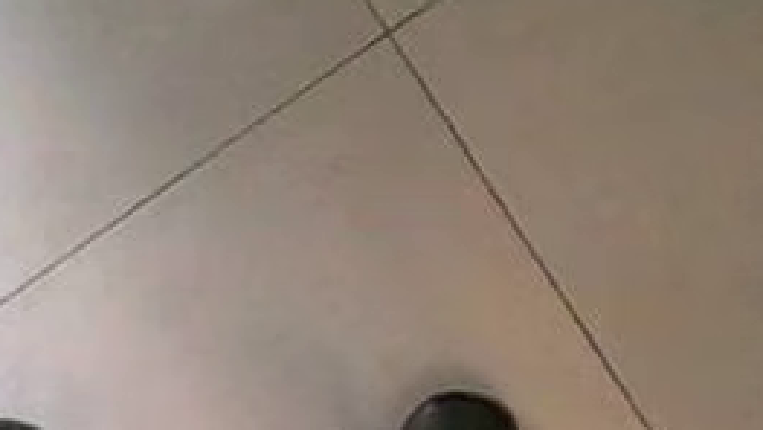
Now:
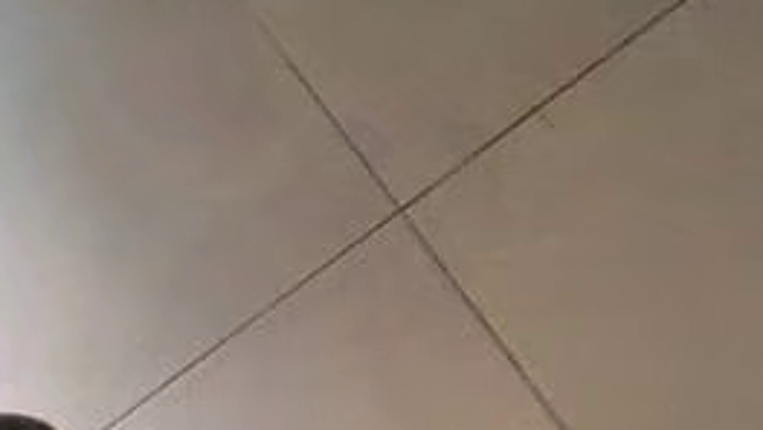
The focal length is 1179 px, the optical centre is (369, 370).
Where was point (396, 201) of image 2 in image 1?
[383, 23]
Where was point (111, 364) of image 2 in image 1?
[79, 183]
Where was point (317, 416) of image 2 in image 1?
[291, 246]
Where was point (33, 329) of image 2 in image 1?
out of view
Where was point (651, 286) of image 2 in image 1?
[643, 124]
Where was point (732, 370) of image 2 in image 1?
[721, 216]
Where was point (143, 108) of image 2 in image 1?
out of view
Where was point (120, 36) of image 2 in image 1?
out of view
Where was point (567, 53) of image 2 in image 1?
out of view
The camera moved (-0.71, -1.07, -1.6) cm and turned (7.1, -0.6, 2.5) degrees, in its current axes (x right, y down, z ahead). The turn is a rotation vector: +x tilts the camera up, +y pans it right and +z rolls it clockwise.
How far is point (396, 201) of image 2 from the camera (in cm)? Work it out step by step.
Same point in image 1: (383, 23)
Lens distortion: small
With the camera's turn undone = (383, 23) rotated by (-7.1, 0.6, -2.5) degrees = (383, 176)
Shift in y = 176 - 201 = -25 px
Pixels from centre = 176 - 370 = -194 px
Depth = (focal length * move down - pixels from centre * move ahead) / shift = (1179 * (-1.07) - (-194) * (-1.6)) / (-25) = (-1261.53 - 310.4) / (-25) = -1571.93 / (-25) = 62.9 cm
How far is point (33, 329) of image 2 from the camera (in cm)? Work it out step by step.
Same point in image 1: out of view, so can't triangulate
Estimated depth ≈ 64.1 cm
